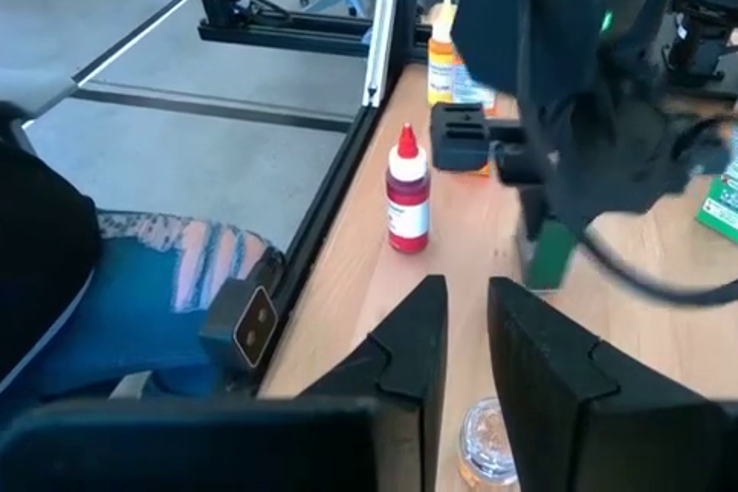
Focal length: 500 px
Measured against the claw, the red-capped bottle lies left.
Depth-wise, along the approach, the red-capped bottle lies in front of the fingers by 26 centimeters.
